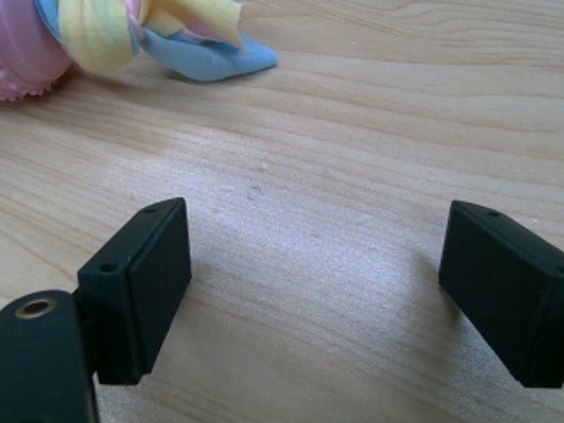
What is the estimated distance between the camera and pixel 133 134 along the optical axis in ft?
0.408

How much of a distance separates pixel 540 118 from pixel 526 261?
8.7 centimetres

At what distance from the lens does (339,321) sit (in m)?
0.096

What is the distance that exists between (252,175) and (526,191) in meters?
0.083

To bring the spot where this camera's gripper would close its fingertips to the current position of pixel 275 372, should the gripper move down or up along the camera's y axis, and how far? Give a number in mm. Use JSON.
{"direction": "down", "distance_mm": 30}

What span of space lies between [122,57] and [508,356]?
123 millimetres

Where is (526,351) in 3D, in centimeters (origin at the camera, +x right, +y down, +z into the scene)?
(4.3, 2.5, 6.7)

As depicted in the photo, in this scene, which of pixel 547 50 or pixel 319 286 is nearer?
pixel 319 286

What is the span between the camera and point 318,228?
0.109m

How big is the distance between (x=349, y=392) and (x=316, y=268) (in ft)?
0.102

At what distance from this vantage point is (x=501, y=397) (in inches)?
3.45

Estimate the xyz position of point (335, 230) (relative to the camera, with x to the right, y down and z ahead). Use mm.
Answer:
(15, 5, 108)

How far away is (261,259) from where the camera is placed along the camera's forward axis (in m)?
0.104

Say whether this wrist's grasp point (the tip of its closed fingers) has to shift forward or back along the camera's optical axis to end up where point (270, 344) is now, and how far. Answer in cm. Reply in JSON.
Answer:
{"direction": "back", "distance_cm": 1.9}

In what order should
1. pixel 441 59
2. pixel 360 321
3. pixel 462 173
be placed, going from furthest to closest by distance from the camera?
pixel 441 59 > pixel 462 173 > pixel 360 321

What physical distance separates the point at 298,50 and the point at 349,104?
0.106ft

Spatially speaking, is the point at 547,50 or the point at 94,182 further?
the point at 547,50

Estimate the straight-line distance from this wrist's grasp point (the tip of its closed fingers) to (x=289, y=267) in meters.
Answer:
0.013

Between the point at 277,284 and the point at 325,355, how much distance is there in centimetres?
2.1

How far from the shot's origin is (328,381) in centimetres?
8.9

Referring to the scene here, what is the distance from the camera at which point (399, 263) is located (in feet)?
0.340

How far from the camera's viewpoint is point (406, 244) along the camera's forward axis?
0.106m

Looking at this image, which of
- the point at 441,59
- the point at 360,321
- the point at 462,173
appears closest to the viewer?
the point at 360,321

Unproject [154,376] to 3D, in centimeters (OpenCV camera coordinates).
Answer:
(-3.0, 3.9, 9.0)

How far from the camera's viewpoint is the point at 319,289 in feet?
0.328

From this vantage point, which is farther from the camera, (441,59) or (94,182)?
(441,59)

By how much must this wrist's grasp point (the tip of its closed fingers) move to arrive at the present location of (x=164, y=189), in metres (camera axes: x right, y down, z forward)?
(-0.045, -0.015, 0.002)
